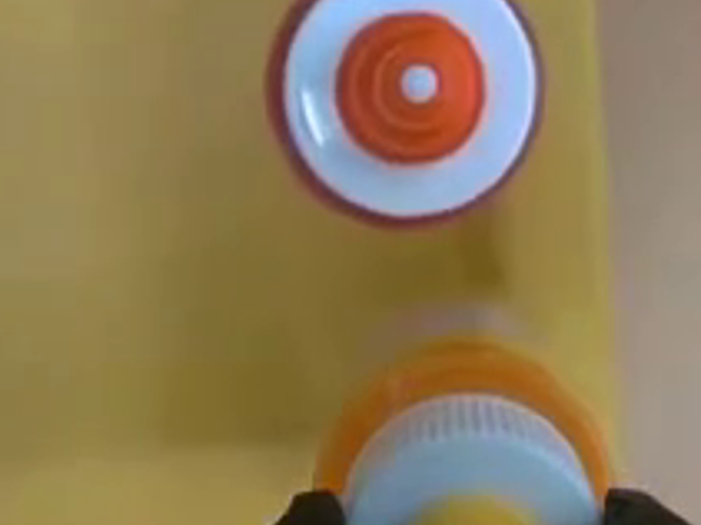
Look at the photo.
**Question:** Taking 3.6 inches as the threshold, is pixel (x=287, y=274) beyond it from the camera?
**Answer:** Yes.

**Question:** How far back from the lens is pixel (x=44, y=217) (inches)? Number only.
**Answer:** 8.6

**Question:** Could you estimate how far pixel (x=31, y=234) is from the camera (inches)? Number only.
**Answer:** 8.6

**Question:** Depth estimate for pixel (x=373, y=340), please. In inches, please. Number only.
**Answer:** 8.7

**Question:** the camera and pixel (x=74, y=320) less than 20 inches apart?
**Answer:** Yes.

